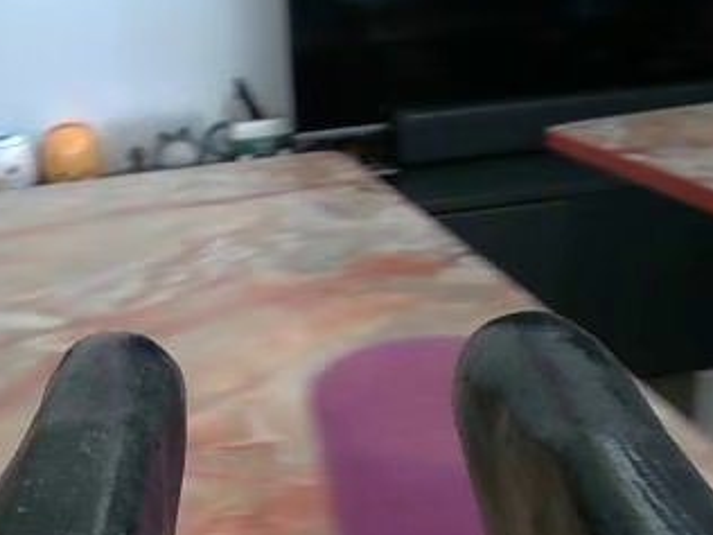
How far is point (287,163) from where the picture was taken?
917 millimeters
Say how far point (71,481) is from point (201,235).
640 millimeters
I want to know how far point (59,267) is from the camera.
645 millimeters
is point (109,317) closer than 400 millimeters to the camera
True or false?
False
what depth is point (621,488) at
70 millimeters
is point (71,481) further away than 35 millimeters from cam
True or false?
True
